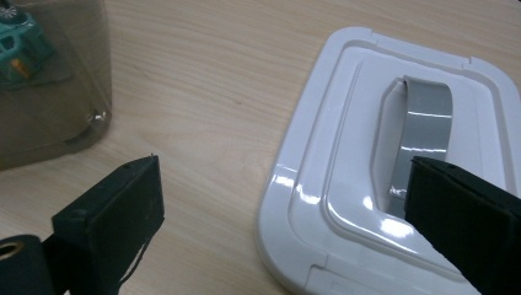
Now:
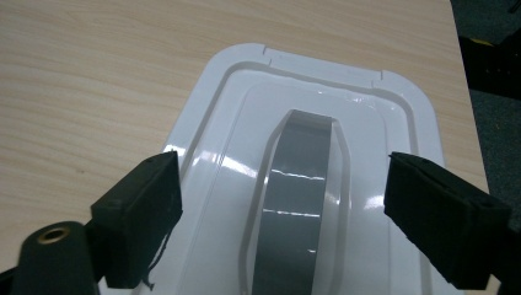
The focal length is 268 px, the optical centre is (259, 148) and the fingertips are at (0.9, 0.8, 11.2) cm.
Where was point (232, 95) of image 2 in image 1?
[348, 64]
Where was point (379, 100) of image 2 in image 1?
[467, 79]
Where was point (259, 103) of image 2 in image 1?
[369, 73]
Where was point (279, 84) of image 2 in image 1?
[384, 60]
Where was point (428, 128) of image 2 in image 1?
[512, 103]
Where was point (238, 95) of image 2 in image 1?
[352, 65]
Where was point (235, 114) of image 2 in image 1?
[351, 79]
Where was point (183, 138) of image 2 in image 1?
[317, 90]
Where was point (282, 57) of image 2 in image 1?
[385, 39]
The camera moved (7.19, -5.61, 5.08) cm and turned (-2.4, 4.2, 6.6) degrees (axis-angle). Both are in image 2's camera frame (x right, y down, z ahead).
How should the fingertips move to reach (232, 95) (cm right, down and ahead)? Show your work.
In image 1: (348, 64)
Lens distortion: small
With the camera's turn undone = (348, 64) rotated by (2.4, -4.2, -6.6) degrees = (317, 45)
Shift in x = 317 - 232 = 85 px
Pixels from centre = 317 - 259 = 58 px
Depth = (focal length * move right - pixels from centre * move ahead) / shift = (268 * 7.19 - 58 * 5.08) / 85 = (1926.92 - 294.64) / 85 = 1632.28 / 85 = 19.2 cm
Right of the camera = (x - centre x) * depth / focal length = (232 - 259) * 19.2 / 268 = -1.9 cm
Down from the camera = (y - centre y) * depth / focal length = (95 - 148) * 19.2 / 268 = -3.8 cm
Offset = (right, down, depth) - fingertips = (-1.9, -3.8, 19.2) - (0.9, 0.8, 11.2) = (-2.8, -4.6, 8.0) cm
Would the fingertips close on that exact spot? no
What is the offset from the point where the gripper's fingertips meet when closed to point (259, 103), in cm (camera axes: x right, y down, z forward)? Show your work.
In image 1: (369, 73)
Lens distortion: small
With the camera's turn undone = (369, 73) rotated by (2.4, -4.2, -6.6) degrees = (338, 52)
Shift in x = 338 - 259 = 79 px
Pixels from centre = 338 - 259 = 79 px
Depth = (focal length * move right - pixels from centre * move ahead) / shift = (268 * 7.19 - 79 * 5.08) / 79 = (1926.92 - 401.32) / 79 = 1525.6 / 79 = 19.3 cm
Right of the camera = (x - centre x) * depth / focal length = (259 - 259) * 19.3 / 268 = 0.0 cm
Down from the camera = (y - centre y) * depth / focal length = (103 - 148) * 19.3 / 268 = -3.2 cm
Offset = (right, down, depth) - fingertips = (0.0, -3.2, 19.3) - (0.9, 0.8, 11.2) = (-0.9, -4.0, 8.1) cm
Would the fingertips close on that exact spot? no
